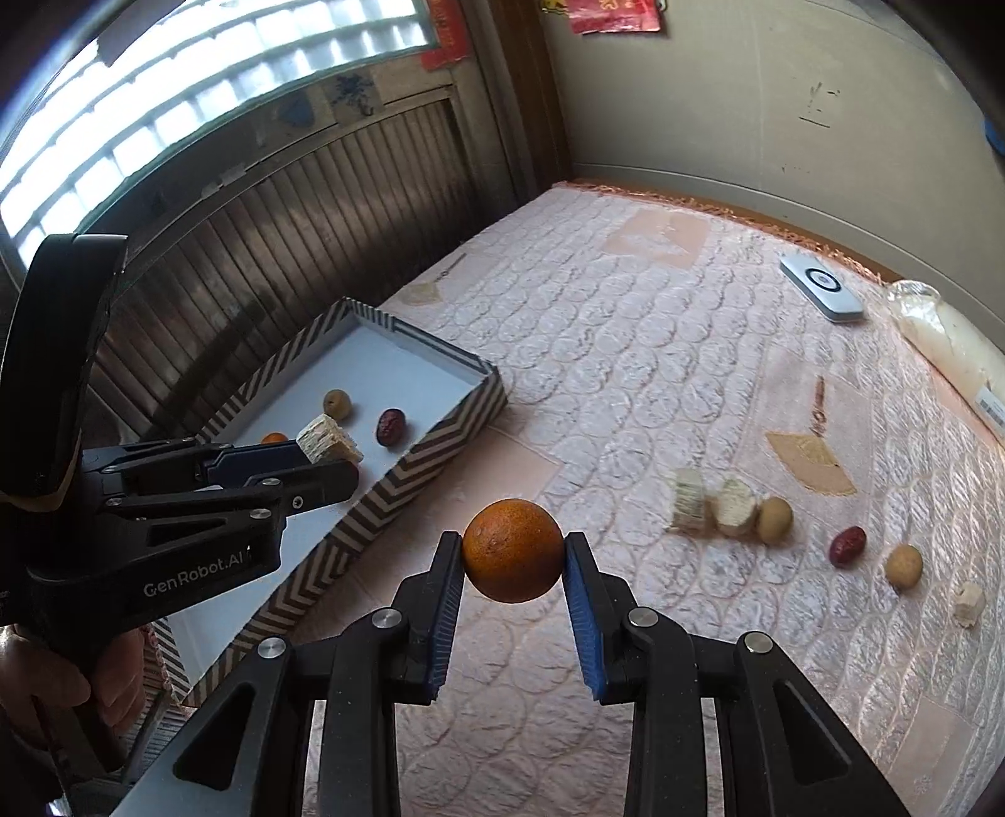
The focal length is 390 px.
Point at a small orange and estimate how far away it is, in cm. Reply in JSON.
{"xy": [514, 548], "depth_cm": 10.5}
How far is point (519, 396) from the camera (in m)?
0.272
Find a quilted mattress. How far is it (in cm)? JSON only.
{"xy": [651, 341], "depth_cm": 27.4}
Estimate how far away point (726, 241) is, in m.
0.340
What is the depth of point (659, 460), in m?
0.219
